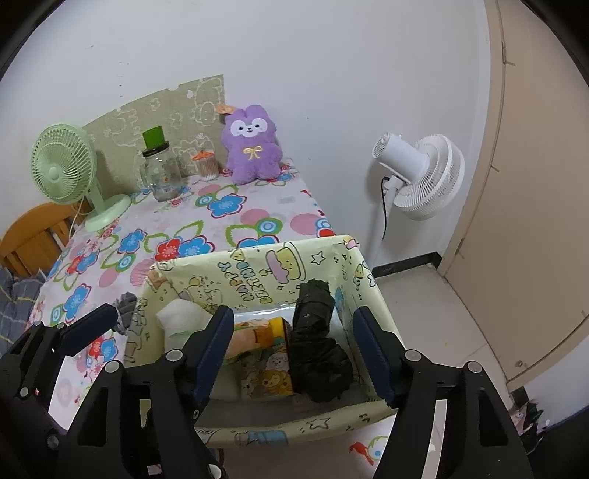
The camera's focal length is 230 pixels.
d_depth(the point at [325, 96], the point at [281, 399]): 14.2 in
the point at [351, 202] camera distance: 31.7 in
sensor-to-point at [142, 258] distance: 13.6 in
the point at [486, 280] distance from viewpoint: 31.7 in
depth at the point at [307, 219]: 15.5 in
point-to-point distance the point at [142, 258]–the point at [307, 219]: 12.2 in
